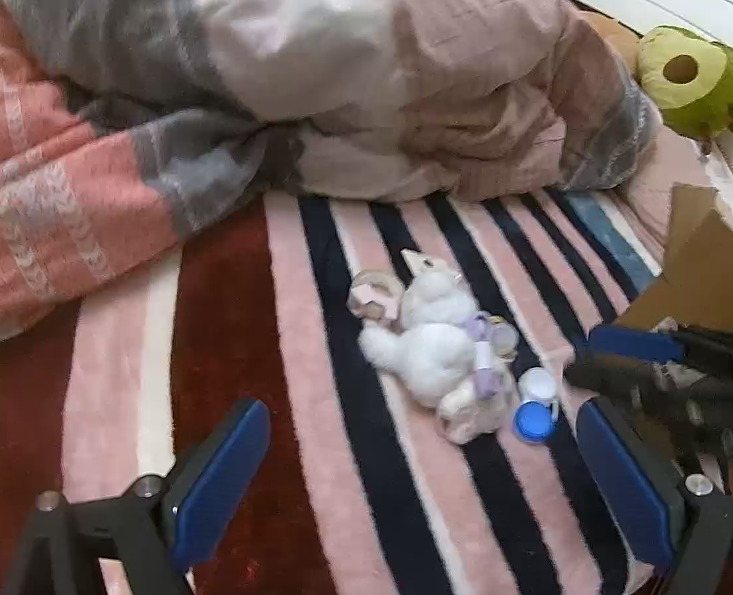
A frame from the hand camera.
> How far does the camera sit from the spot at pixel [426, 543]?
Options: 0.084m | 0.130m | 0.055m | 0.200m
0.200m
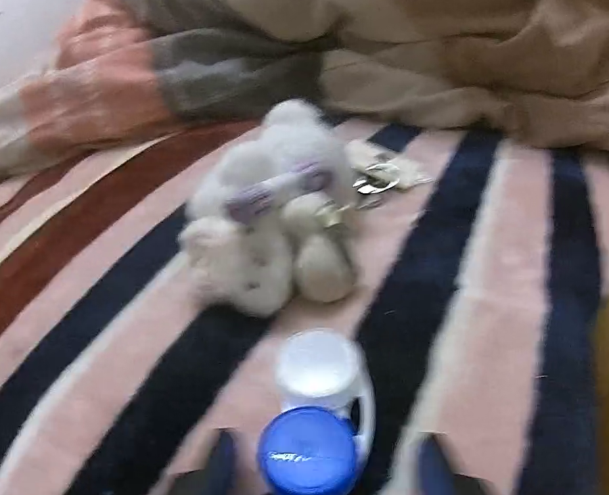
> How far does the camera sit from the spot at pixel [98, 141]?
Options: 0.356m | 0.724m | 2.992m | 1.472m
0.356m
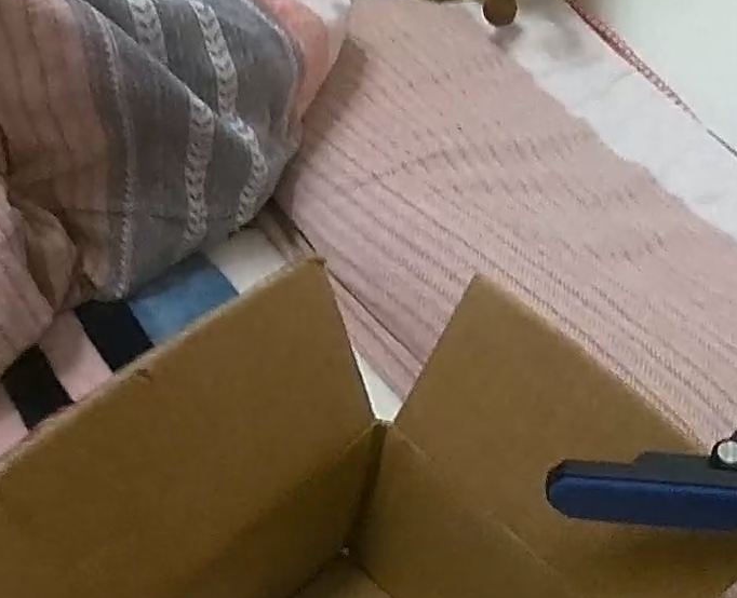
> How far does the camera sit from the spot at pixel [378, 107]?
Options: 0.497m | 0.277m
0.497m
